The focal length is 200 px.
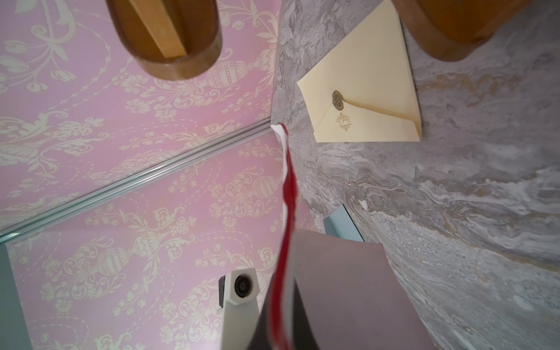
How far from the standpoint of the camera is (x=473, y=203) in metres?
0.152

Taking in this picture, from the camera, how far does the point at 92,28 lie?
253mm

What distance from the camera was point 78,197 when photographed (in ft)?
2.159

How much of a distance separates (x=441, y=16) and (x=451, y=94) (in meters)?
0.062

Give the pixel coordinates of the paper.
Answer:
(289, 187)

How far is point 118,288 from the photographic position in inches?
25.27

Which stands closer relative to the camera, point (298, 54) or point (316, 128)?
point (298, 54)

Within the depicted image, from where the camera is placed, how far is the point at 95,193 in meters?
0.667

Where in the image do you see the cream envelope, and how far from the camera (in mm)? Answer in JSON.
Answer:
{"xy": [363, 90], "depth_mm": 211}

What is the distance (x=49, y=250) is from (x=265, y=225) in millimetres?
710

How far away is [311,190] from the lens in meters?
0.559

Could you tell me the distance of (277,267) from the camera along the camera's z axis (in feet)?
0.322

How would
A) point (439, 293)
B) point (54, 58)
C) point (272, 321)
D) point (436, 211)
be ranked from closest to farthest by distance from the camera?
point (272, 321) < point (436, 211) < point (439, 293) < point (54, 58)

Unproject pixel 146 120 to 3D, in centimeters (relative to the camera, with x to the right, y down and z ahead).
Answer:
(-31.5, -11.3, 46.3)

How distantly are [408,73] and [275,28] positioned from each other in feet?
1.038

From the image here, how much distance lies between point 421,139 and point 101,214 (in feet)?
2.982

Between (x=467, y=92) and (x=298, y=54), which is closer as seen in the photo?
(x=467, y=92)

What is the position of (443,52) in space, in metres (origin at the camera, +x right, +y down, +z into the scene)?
(0.084, -0.057, 0.101)

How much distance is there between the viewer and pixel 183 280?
26.24 inches
